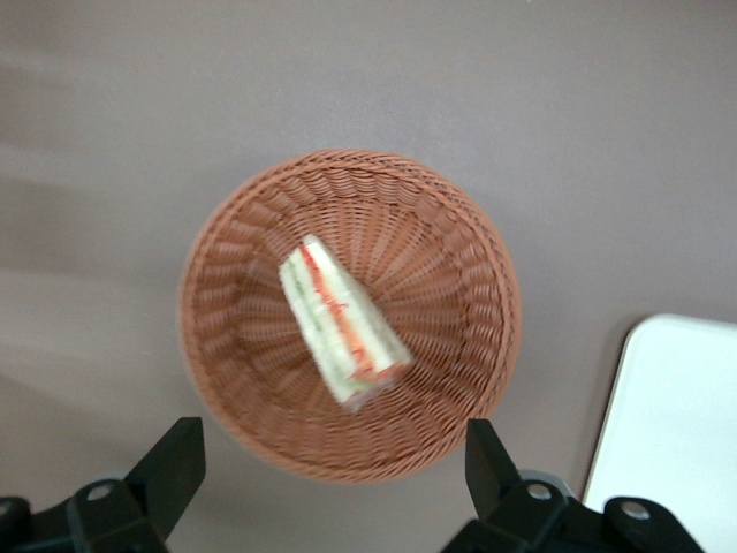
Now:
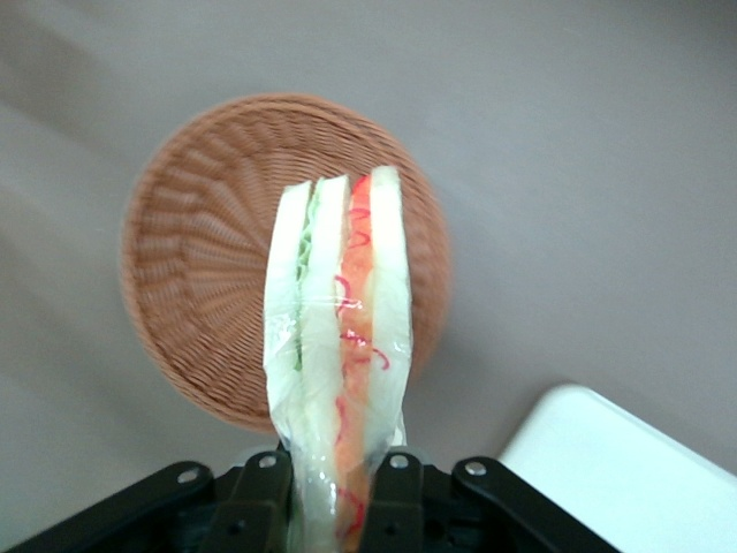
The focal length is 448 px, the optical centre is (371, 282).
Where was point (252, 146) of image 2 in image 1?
[274, 217]
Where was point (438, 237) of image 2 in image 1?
[491, 237]
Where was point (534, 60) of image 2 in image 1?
[505, 39]
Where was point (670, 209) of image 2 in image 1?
[673, 129]
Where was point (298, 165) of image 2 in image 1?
[322, 218]
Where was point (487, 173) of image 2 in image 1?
[500, 158]
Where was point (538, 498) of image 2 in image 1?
on the gripper
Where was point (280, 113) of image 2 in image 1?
[295, 178]
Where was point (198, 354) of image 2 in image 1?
[293, 431]
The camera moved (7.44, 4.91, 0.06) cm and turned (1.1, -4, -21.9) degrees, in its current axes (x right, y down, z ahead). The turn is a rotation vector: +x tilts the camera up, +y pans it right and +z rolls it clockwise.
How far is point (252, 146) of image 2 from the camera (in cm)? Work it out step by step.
Match in image 1: (274, 217)
Lens distortion: small
With the camera's turn undone = (274, 217) rotated by (-1.1, 4, 21.9) degrees = (335, 201)
Shift in x = 335 - 252 = 83 px
Pixels from centre = 335 - 371 = -36 px
Depth = (focal length × move right - pixels from centre × move ahead) / shift = (448 × 7.44 - (-36) × 0.06) / 83 = (3333.12 - (-2.16)) / 83 = 3335.28 / 83 = 40.2 cm
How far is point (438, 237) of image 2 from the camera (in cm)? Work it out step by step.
Match in image 1: (491, 237)
Lens distortion: small
With the camera's turn undone = (491, 237) rotated by (-1.1, 4, 21.9) degrees = (531, 300)
Shift in x = 531 - 438 = 93 px
Pixels from centre = 531 - 371 = 160 px
Depth = (focal length × move right - pixels from centre × move ahead) / shift = (448 × 7.44 - 160 × 0.06) / 93 = (3333.12 - 9.6) / 93 = 3323.52 / 93 = 35.7 cm
